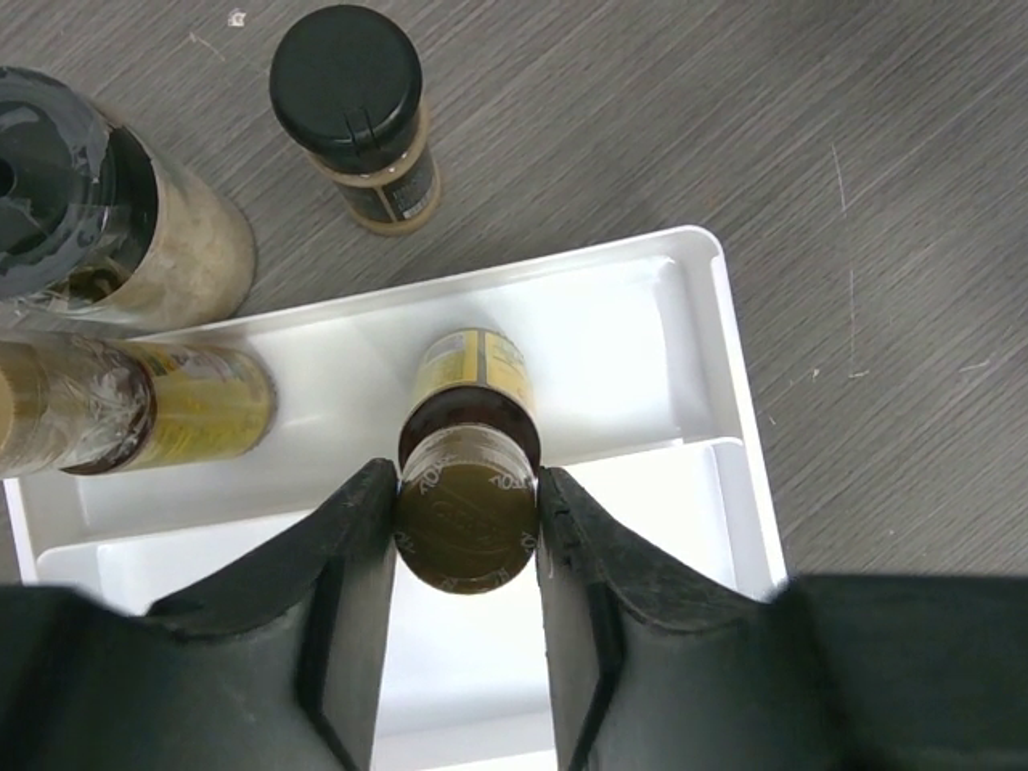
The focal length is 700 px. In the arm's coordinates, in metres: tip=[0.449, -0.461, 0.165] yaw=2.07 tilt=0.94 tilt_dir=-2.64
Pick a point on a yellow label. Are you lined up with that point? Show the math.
Yellow label: at (471, 373)
Where the gripper would land if lowered vertically: (463, 472)
Offset right in the picture: about 0.002 m
Offset up in the picture: about 0.024 m
Picture right, in the arm's axes = (cos(yaw), sin(yaw)) = (cos(2.07), sin(2.07)) = (-0.479, 0.878)
Picture up, in the arm's axes = (-sin(yaw), cos(yaw)) = (-0.878, -0.479)
Move = offset right * picture right + offset up * picture up = 0.002 * (-0.479, 0.878) + 0.024 * (-0.878, -0.479) = (-0.022, -0.010) m
Goal = tip + move = (0.449, -0.461) + (-0.022, -0.010) = (0.427, -0.471) m
Distance to move = sqrt((-0.022)^2 + (-0.010)^2) = 0.024 m
Lined up (within 0.02 m)? 0.024 >= 0.02, so no
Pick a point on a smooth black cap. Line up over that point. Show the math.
Smooth black cap: at (349, 81)
Where the gripper would land if lowered vertically: (463, 472)
Offset right in the picture: about -0.030 m
Offset up in the picture: about 0.102 m
Picture right, in the arm's axes = (cos(yaw), sin(yaw)) = (cos(2.07), sin(2.07)) = (-0.479, 0.878)
Picture up, in the arm's axes = (-sin(yaw), cos(yaw)) = (-0.878, -0.479)
Move = offset right * picture right + offset up * picture up = -0.030 * (-0.479, 0.878) + 0.102 * (-0.878, -0.479) = (-0.075, -0.075) m
Goal = tip + move = (0.449, -0.461) + (-0.075, -0.075) = (0.374, -0.536) m
Distance to move = sqrt((-0.075)^2 + (-0.075)^2) = 0.106 m
Lined up to begin with (within 0.02 m)? 0.106 >= 0.02, so no
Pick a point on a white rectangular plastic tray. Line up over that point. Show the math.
White rectangular plastic tray: at (630, 330)
Where the gripper would land if lowered vertically: (463, 472)
Offset right in the picture: about 0.066 m
Offset up in the picture: about 0.052 m
Picture right, in the arm's axes = (cos(yaw), sin(yaw)) = (cos(2.07), sin(2.07)) = (-0.479, 0.878)
Picture up, in the arm's axes = (-sin(yaw), cos(yaw)) = (-0.878, -0.479)
Move = offset right * picture right + offset up * picture up = 0.066 * (-0.479, 0.878) + 0.052 * (-0.878, -0.479) = (-0.077, 0.033) m
Goal = tip + move = (0.449, -0.461) + (-0.077, 0.033) = (0.372, -0.428) m
Distance to move = sqrt((-0.077)^2 + 0.033^2) = 0.084 m
Lined up to begin with (within 0.02 m)? 0.084 >= 0.02, so no
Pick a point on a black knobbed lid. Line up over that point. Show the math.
Black knobbed lid: at (36, 193)
Where the gripper would land if lowered vertically: (463, 472)
Offset right in the picture: about -0.112 m
Offset up in the picture: about 0.071 m
Picture right, in the arm's axes = (cos(yaw), sin(yaw)) = (cos(2.07), sin(2.07)) = (-0.479, 0.878)
Picture up, in the arm's axes = (-sin(yaw), cos(yaw)) = (-0.878, -0.479)
Move = offset right * picture right + offset up * picture up = -0.112 * (-0.479, 0.878) + 0.071 * (-0.878, -0.479) = (-0.009, -0.132) m
Goal = tip + move = (0.449, -0.461) + (-0.009, -0.132) = (0.440, -0.593) m
Distance to move = sqrt((-0.009)^2 + (-0.132)^2) = 0.132 m
Lined up to begin with (within 0.02 m)? 0.132 >= 0.02, so no
